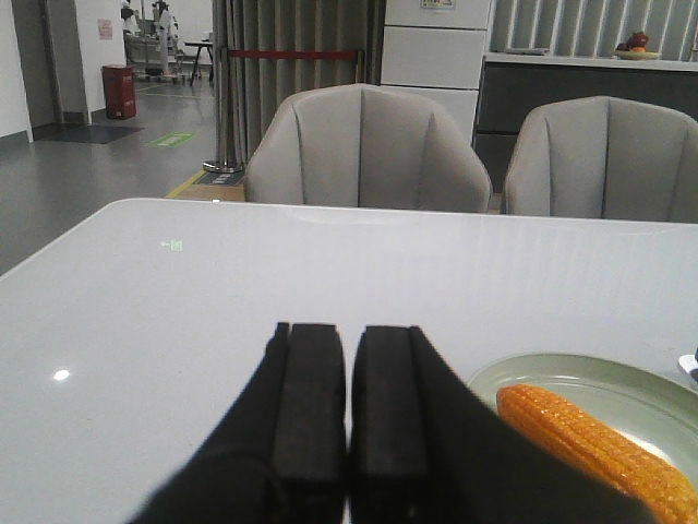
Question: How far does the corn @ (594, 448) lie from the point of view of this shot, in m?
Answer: 0.317 m

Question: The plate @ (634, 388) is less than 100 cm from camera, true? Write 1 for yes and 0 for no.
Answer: 1

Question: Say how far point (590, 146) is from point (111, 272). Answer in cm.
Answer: 98.1 cm

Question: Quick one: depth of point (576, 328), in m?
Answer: 0.540 m

